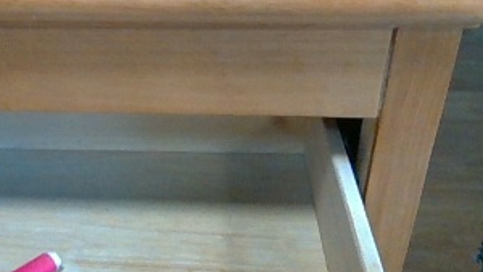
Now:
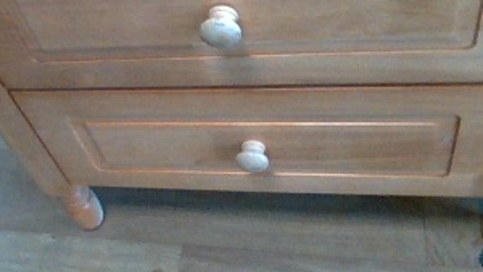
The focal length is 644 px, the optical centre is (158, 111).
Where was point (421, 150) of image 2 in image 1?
out of view
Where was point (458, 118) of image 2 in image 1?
out of view
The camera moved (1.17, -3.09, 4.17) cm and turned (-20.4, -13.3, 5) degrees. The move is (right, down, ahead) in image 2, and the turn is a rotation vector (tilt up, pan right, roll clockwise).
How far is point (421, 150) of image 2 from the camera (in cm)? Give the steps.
In image 1: out of view, so can't triangulate
Depth ≈ 47.5 cm
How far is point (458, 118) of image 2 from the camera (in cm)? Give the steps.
In image 1: out of view, so can't triangulate
Depth ≈ 43.8 cm
